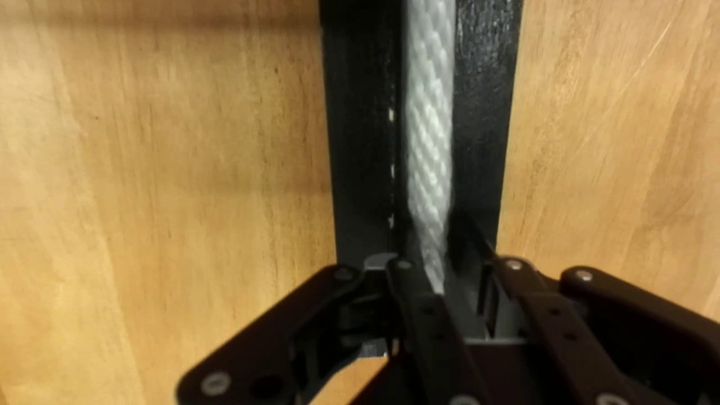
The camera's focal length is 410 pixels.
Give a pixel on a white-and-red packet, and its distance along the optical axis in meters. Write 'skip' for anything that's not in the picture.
skip
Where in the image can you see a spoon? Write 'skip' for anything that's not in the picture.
skip
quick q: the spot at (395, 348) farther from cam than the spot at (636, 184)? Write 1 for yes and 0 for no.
0
